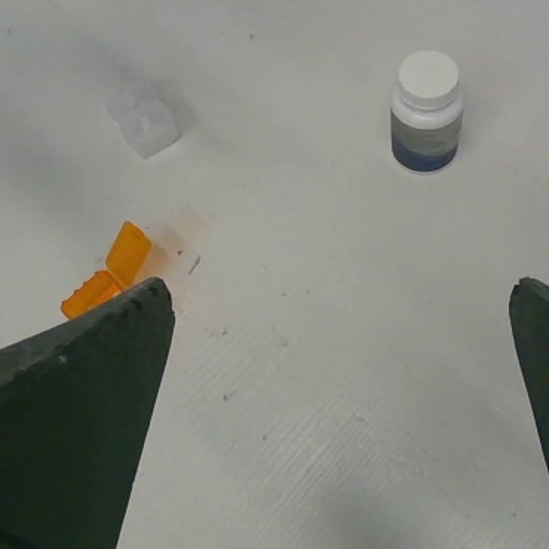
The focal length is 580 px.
### Set the gripper width for the bottle near 426,92: how wide is it in millimeters? Roughly is fine.
46 millimetres.

### what is distance of the bottle near 426,92 to the camera
Report lengths in millimeters. Roughly is fine.
360 millimetres.

